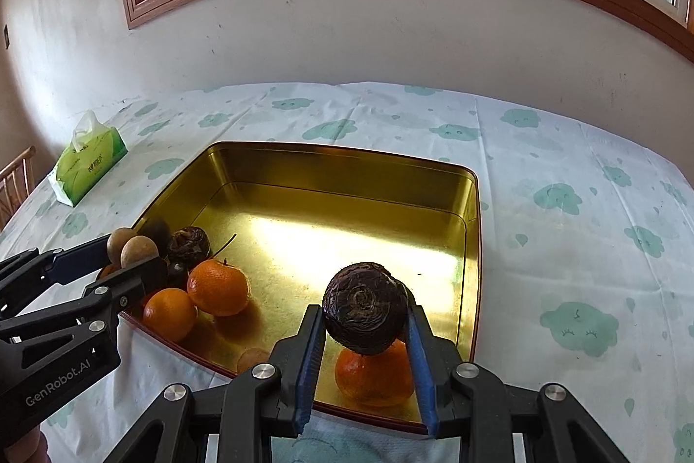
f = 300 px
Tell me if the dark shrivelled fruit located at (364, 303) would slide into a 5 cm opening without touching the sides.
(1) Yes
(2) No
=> (1)
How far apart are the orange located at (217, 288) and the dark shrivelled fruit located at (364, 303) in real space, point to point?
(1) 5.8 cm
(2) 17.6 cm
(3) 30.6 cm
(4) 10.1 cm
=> (4)
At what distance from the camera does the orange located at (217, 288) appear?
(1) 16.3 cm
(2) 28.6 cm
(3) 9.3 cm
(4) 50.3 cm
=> (1)
